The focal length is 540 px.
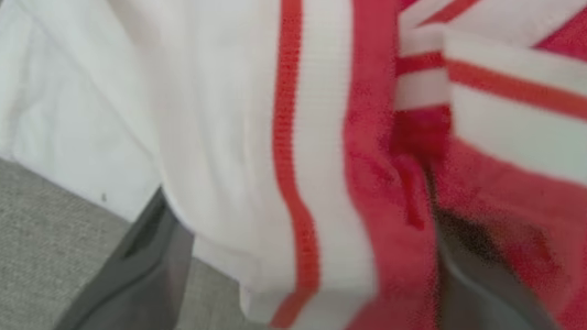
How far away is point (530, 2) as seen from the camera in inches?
4.67

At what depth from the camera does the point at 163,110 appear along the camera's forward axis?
0.089 metres

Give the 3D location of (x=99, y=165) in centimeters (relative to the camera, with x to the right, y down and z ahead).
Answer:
(-4.7, 0.0, 13.0)

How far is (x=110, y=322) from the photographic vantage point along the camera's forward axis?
7.4cm

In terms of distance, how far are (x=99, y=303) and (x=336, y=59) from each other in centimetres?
5.1

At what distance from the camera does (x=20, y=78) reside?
127mm

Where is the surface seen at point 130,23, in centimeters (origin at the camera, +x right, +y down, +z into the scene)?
(-2.9, -2.5, 9.4)

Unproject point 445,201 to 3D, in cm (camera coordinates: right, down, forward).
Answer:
(2.5, 0.6, 8.7)

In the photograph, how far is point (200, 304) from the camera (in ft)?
0.497

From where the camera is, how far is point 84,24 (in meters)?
0.093

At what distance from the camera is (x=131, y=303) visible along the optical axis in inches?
3.04

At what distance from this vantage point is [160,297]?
8.3 cm

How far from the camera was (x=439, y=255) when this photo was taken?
0.274 ft

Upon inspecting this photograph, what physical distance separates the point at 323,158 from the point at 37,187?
9.9cm
